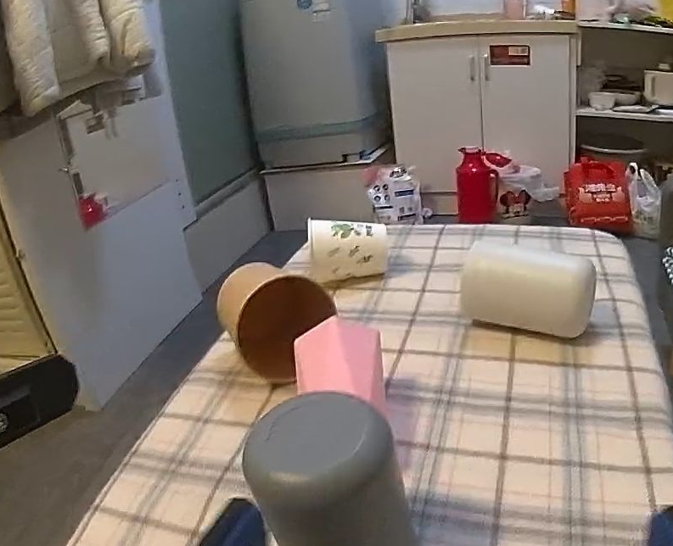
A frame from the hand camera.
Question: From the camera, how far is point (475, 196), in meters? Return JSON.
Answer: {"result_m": 1.726}

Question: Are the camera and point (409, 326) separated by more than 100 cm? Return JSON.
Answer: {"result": false}

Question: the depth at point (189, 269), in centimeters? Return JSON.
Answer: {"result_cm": 177.2}

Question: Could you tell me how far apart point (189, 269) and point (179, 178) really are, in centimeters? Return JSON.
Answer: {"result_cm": 31.4}

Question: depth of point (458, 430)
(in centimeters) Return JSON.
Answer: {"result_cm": 33.5}

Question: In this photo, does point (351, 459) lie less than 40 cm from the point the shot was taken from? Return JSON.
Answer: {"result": true}

